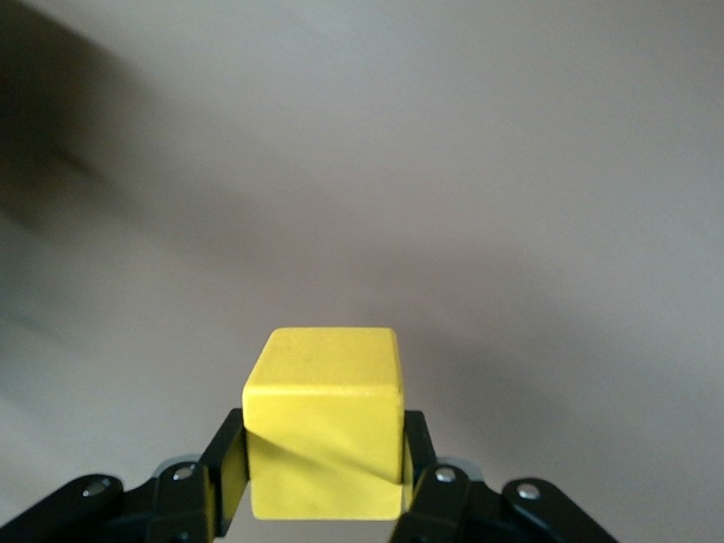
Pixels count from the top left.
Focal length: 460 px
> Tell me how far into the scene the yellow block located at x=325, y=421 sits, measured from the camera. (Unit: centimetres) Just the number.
13.9
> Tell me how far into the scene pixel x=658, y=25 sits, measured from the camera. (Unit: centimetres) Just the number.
28.9
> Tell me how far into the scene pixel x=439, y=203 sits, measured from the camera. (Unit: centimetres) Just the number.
33.9
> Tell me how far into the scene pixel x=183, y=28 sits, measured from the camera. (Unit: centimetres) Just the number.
33.5
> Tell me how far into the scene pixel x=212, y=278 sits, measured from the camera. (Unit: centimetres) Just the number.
38.4
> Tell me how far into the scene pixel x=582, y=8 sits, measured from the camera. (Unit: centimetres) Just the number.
29.3
